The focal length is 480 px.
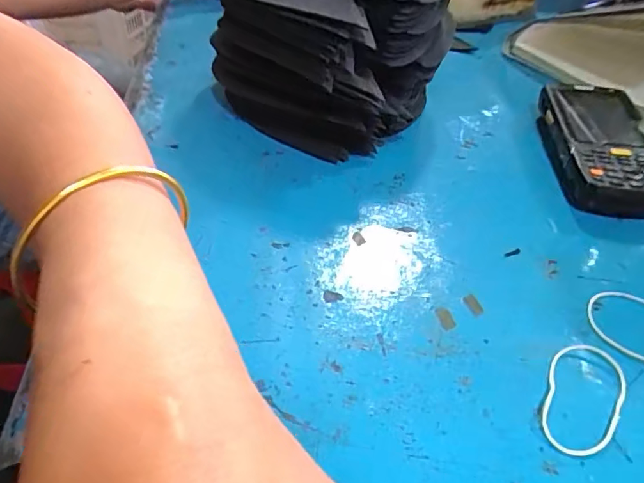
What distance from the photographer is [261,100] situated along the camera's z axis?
382mm

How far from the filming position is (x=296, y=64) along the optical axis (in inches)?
13.03

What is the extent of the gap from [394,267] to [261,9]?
21.0 centimetres

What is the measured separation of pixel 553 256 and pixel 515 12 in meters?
0.48

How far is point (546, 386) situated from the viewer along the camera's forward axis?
252 millimetres

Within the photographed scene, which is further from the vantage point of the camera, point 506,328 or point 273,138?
point 273,138

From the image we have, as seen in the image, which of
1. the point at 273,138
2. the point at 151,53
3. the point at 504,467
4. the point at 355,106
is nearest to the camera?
the point at 504,467

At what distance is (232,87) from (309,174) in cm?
10.6

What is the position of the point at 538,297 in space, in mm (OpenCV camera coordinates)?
(130, 34, 299)

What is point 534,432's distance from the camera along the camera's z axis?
235 mm

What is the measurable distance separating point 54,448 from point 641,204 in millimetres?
383

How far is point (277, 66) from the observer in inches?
13.31

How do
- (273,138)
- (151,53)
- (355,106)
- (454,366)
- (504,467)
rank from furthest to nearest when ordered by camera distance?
(151,53), (273,138), (355,106), (454,366), (504,467)

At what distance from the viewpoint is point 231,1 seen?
375 mm

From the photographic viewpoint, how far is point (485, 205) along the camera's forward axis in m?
0.36

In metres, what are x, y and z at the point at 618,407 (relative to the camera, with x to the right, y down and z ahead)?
(0.146, 0.082, 0.248)

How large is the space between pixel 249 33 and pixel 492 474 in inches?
12.93

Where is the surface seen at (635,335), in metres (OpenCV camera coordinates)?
(0.175, 0.053, 0.281)

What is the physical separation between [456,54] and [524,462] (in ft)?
1.54

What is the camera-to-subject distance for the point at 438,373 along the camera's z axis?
25.6 cm

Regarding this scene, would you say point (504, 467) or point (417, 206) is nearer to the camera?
point (504, 467)

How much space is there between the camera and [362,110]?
0.35m

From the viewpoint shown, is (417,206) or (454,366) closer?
(454,366)
